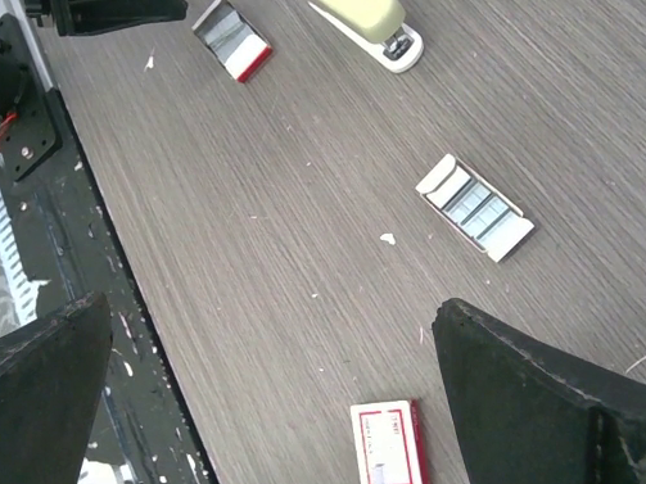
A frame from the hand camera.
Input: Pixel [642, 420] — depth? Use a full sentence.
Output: The picture puts pixel [642, 420] at a depth of 6.9 centimeters.
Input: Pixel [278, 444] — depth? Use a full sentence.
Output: The picture puts pixel [278, 444] at a depth of 37.0 centimeters.
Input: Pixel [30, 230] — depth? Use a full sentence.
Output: The picture puts pixel [30, 230] at a depth of 50.6 centimeters.
